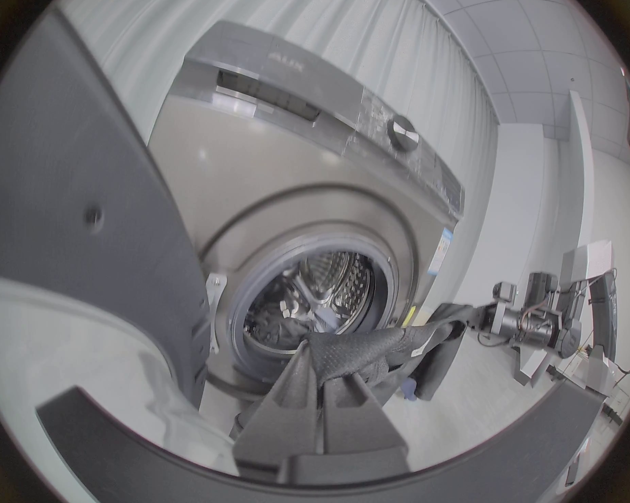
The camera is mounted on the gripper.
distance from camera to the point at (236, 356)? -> 0.245 m
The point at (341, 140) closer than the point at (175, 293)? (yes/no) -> no
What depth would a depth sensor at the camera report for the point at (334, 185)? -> 0.214 m
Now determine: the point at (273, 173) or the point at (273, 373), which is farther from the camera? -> the point at (273, 373)
